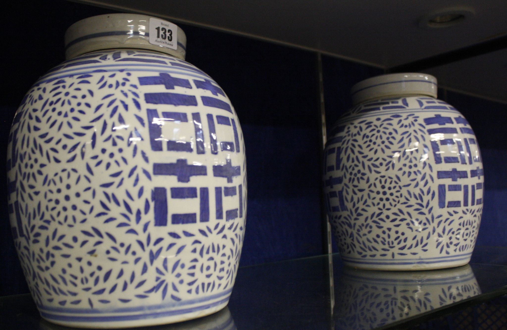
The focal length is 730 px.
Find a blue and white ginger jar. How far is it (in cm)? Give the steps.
Position in the image: (127, 181)
Edges: (119, 13), (132, 326)
Span in the image = sqrt((132 - 119)^2 + (326 - 13)^2) = 313 px
Physical span: about 24.5 cm
Distance from the camera = focal length * physical span / span in the image = 730 * 24.5 / 313 = 57.1 cm
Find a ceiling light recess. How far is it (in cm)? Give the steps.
Position in the image: (446, 17)
Edges: (418, 23), (474, 12)
Span in the image = sqrt((474 - 418)^2 + (23 - 12)^2) = 57 px
Physical span: about 6.9 cm
Distance from the camera = focal length * physical span / span in the image = 730 * 6.9 / 57 = 88.4 cm
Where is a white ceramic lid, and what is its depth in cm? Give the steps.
Position in the image: (116, 35)
Edges: (65, 34), (185, 37)
Span in the image = sqrt((185 - 65)^2 + (37 - 34)^2) = 120 px
Physical span: about 10.3 cm
Distance from the camera = focal length * physical span / span in the image = 730 * 10.3 / 120 = 62.7 cm
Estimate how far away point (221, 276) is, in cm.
60.9
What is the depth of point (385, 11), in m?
0.849
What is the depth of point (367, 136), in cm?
79.0
